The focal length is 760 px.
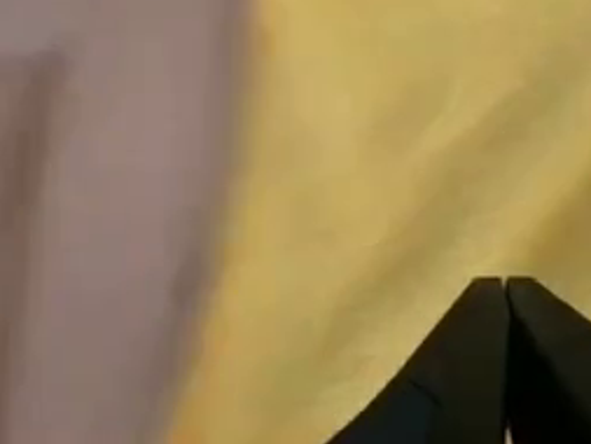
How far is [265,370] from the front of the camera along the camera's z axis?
167 millimetres

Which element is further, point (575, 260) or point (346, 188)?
point (346, 188)

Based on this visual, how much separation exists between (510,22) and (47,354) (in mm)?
129

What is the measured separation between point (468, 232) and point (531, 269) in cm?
1.6

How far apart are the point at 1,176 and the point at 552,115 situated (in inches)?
5.30

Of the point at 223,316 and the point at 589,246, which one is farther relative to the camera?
the point at 223,316

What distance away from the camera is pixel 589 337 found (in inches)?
3.17

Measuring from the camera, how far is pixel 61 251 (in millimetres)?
190

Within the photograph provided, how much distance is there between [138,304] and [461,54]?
0.092 m

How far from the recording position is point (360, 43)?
0.585 ft

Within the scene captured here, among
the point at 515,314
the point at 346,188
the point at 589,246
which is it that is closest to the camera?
the point at 515,314

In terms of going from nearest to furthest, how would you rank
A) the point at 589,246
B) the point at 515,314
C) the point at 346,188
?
the point at 515,314 → the point at 589,246 → the point at 346,188

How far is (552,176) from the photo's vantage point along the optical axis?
156 millimetres

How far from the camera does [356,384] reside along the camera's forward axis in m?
0.159

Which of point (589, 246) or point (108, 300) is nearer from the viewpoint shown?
point (589, 246)

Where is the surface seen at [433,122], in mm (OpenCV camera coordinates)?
(31, -22, 168)

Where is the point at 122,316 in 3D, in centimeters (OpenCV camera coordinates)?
(-3.8, 2.1, 18.1)

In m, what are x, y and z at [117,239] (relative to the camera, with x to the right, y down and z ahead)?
(-0.040, 0.004, 0.186)

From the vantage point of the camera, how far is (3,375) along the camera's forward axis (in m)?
0.187

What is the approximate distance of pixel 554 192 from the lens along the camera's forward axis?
155 millimetres

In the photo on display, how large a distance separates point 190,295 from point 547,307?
0.102m

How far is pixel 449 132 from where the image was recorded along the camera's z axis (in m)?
0.166

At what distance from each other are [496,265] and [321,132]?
5.1 centimetres
